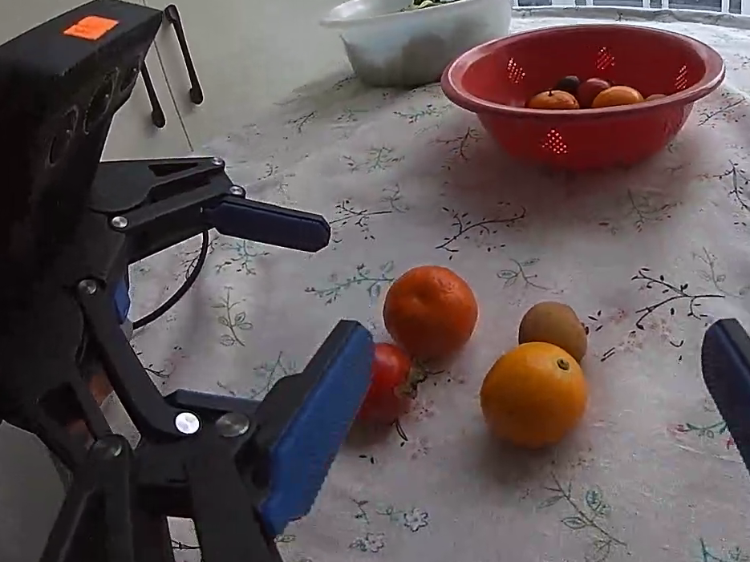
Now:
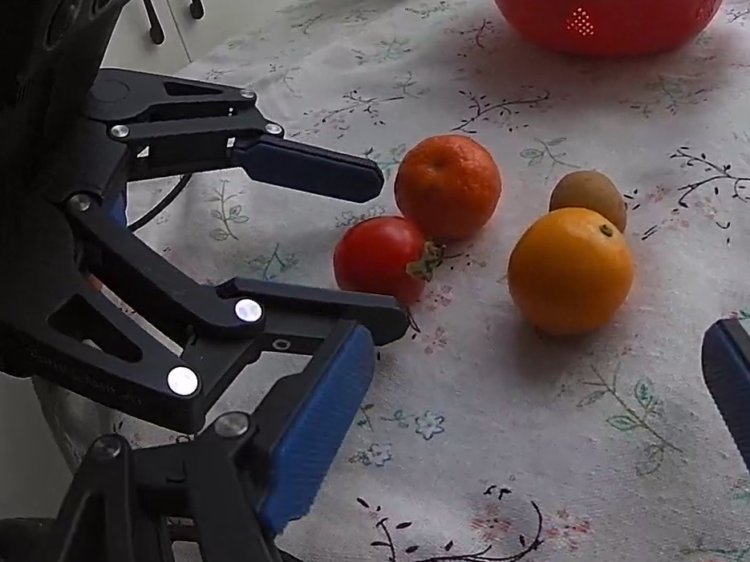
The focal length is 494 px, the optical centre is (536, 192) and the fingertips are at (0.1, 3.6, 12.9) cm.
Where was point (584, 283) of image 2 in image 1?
[544, 406]
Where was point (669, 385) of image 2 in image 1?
[615, 491]
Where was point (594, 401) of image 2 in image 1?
[552, 504]
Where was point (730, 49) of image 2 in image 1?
[698, 157]
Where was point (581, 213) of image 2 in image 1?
[543, 347]
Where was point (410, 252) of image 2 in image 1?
[397, 375]
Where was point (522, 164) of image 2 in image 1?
[498, 285]
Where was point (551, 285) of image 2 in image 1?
[517, 406]
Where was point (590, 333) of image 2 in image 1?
[551, 445]
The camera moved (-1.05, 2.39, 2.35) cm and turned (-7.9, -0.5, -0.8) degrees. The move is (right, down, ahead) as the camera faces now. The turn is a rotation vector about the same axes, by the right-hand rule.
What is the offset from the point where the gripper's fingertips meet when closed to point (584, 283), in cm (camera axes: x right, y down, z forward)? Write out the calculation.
Same point in image 1: (544, 406)
Lens distortion: too large to triangulate
Depth by eye ≈ 13.0 cm
Right of the camera = (x - centre x) × depth / focal length = (584 - 536) × 13.0 / 494 = 1.3 cm
Down from the camera = (y - centre y) × depth / focal length = (283 - 192) × 13.0 / 494 = 2.4 cm
Offset = (right, down, depth) - fingertips = (1.3, 2.4, 13.0) - (0.1, 3.6, 12.9) = (1.2, -1.2, 0.1) cm
Between the fingers? maybe
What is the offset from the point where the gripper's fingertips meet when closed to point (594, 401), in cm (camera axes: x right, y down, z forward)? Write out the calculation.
Same point in image 1: (552, 504)
Lens distortion: noticeable, but triangulation still works here
Without the rotation = (552, 504) rotated by (7.9, 0.5, 0.8) degrees = (551, 416)
Parallax in x = 551 - 594 = -43 px
Pixels from centre = 551 - 536 = 15 px
Depth = (focal length × move right - pixels from centre × move ahead) / parallax = (494 × (-1.05) - 15 × 2.35) / (-43) = (-518.7 - 35.25) / (-43) = -553.95 / (-43) = 12.9 cm
Right of the camera ≈ 1.6 cm
Down from the camera ≈ 5.8 cm
Offset = (right, down, depth) - fingertips = (1.6, 5.8, 12.9) - (0.1, 3.6, 12.9) = (1.5, 2.2, 0.0) cm
Between the fingers? no
